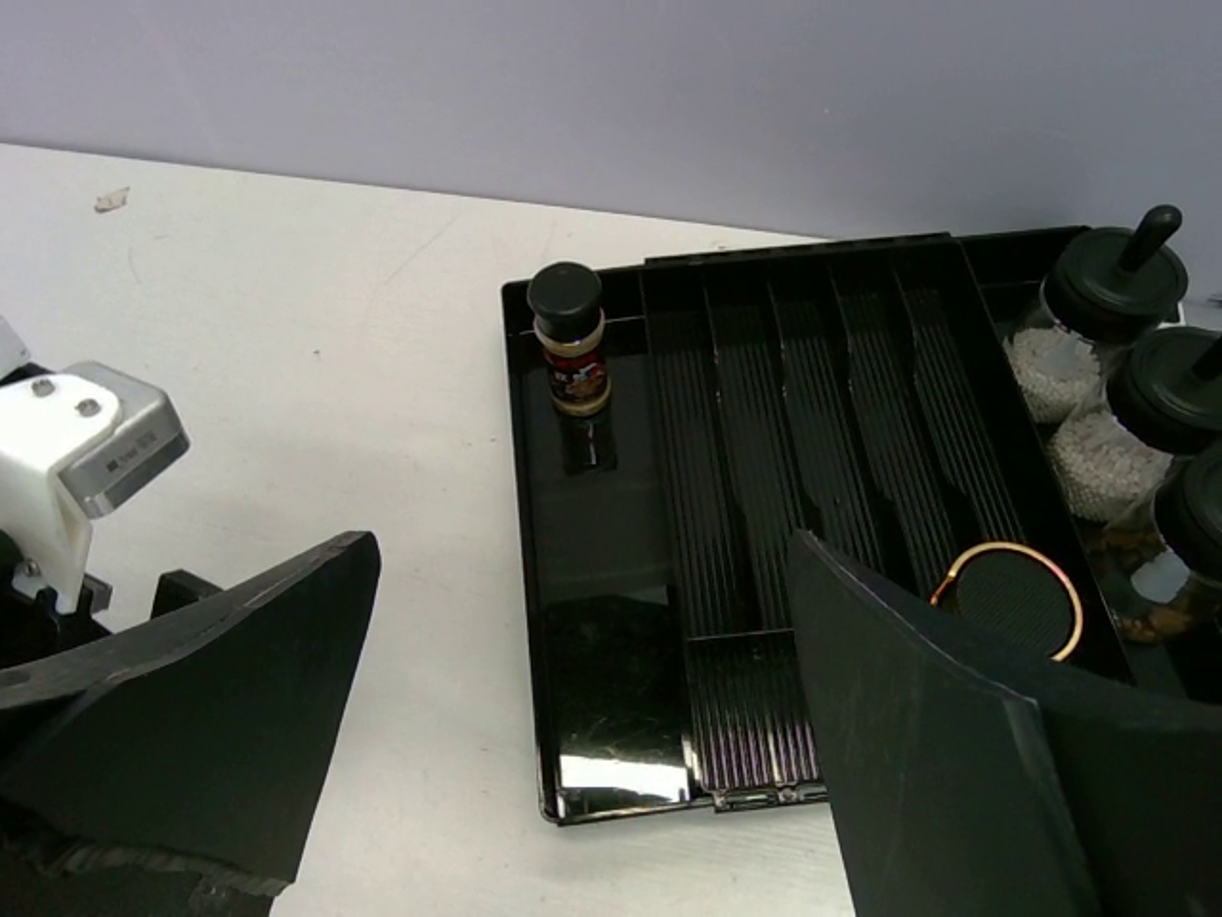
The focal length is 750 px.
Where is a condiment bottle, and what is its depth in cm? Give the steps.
Pixel: (1117, 281)
Edges: (1018, 378), (1181, 218)
Apparent size = √((1181 − 1018)² + (378 − 218)²) = 228 px
Physical size ≈ 11.8 cm
Distance from the camera = focal length × physical size ÷ apparent size = 750 × 11.8 ÷ 228 = 38.8 cm
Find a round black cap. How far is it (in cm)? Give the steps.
Pixel: (566, 291)
Edges: (564, 262), (564, 341)
Apparent size = 341 − 262 = 79 px
Physical size ≈ 4.4 cm
Distance from the camera = focal length × physical size ÷ apparent size = 750 × 4.4 ÷ 79 = 41.8 cm
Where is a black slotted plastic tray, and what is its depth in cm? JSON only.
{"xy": [825, 390], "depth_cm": 47.7}
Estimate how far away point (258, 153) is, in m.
0.611
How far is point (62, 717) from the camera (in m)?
0.066
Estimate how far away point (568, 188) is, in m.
0.574
